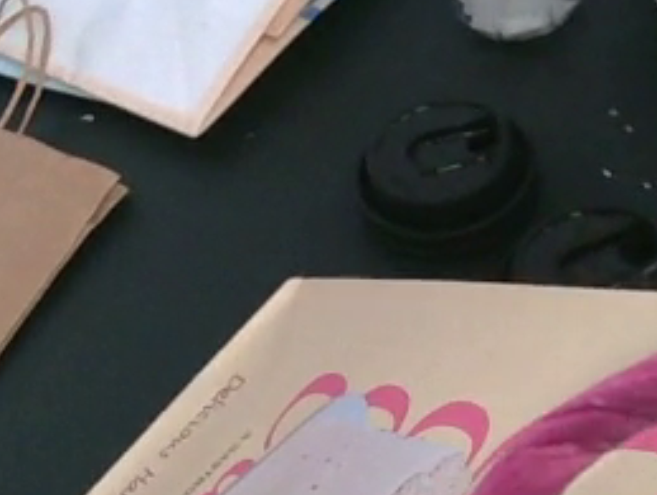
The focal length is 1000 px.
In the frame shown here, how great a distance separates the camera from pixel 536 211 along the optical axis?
1.554 feet

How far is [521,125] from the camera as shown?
1.682ft

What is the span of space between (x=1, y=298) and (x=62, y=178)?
0.248 ft

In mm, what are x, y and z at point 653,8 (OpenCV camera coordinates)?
(175, -128, 542)

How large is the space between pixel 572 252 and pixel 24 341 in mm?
275

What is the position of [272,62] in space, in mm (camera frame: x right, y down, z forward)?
(-32, -106, 597)

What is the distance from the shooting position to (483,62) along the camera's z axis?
0.55 meters

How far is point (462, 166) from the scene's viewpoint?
46.5 centimetres

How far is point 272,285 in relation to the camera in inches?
19.19

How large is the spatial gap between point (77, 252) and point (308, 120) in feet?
0.47

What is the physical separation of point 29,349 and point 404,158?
0.21m

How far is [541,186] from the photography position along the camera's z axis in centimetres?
48.3

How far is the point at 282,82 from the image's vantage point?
1.913 ft

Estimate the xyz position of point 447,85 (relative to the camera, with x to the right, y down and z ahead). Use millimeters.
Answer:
(65, -86, 546)

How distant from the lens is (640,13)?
0.54 meters

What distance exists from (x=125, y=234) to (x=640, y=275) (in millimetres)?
270

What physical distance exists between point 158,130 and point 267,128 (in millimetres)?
67

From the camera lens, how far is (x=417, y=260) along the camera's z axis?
47.3cm
